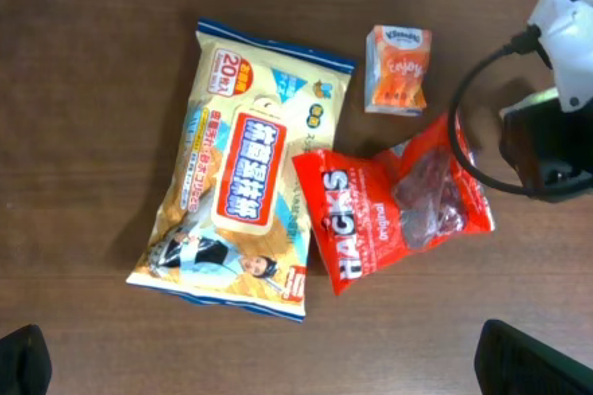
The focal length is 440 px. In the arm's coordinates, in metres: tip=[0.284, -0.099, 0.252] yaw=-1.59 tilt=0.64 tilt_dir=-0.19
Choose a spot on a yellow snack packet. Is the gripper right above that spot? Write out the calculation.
Yellow snack packet: pixel (225, 258)
Going straight down, the gripper lands at: (222, 294)
Offset right in the image ≈ 0.001 m
Offset up in the image ≈ 0.026 m
Image right, in the arm's axes = (cos(yaw), sin(yaw)) = (cos(-1.59), sin(-1.59)) = (-0.019, -1.000)
Image up, in the arm's axes = (-sin(yaw), cos(yaw)) = (1.000, -0.019)
Move = offset right * image right + offset up * image up = 0.001 * (-0.019, -1.000) + 0.026 * (1.000, -0.019) = (0.026, -0.001) m
New position = tip + move = (0.284, -0.099) + (0.026, -0.001) = (0.310, -0.100) m
Length of the move = sqrt(0.026^2 + (-0.001)^2) = 0.026 m
Lined up (within 0.02 m)? 0.026 >= 0.02, so no
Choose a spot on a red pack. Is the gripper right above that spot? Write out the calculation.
Red pack: pixel (391, 202)
Going straight down, the gripper lands at: (222, 294)
Offset right in the image ≈ 0.132 m
Offset up in the image ≈ 0.073 m
Image right, in the arm's axes = (cos(yaw), sin(yaw)) = (cos(-1.59), sin(-1.59)) = (-0.019, -1.000)
Image up, in the arm's axes = (-sin(yaw), cos(yaw)) = (1.000, -0.019)
Move = offset right * image right + offset up * image up = 0.132 * (-0.019, -1.000) + 0.073 * (1.000, -0.019) = (0.070, -0.133) m
New position = tip + move = (0.284, -0.099) + (0.070, -0.133) = (0.354, -0.232) m
Length of the move = sqrt(0.070^2 + (-0.133)^2) = 0.150 m
Lined up (within 0.02 m)? 0.150 >= 0.02, so no
